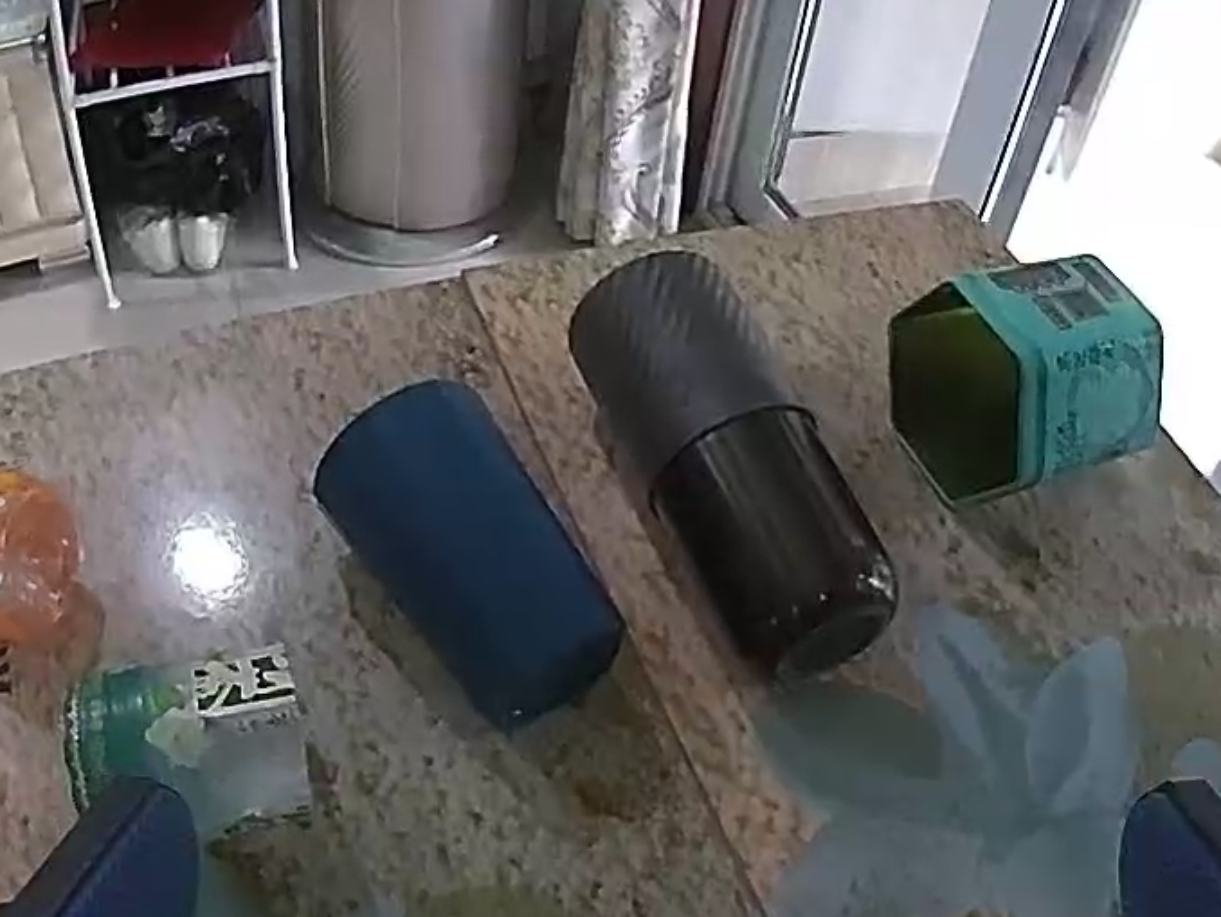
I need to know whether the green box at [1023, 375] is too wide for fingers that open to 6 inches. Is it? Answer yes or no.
No.
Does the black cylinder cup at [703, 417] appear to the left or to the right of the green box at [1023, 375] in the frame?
left
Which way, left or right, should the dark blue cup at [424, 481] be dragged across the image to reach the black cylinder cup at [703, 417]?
right
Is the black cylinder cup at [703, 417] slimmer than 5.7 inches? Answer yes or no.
Yes.
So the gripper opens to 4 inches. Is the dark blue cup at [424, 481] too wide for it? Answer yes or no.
No.
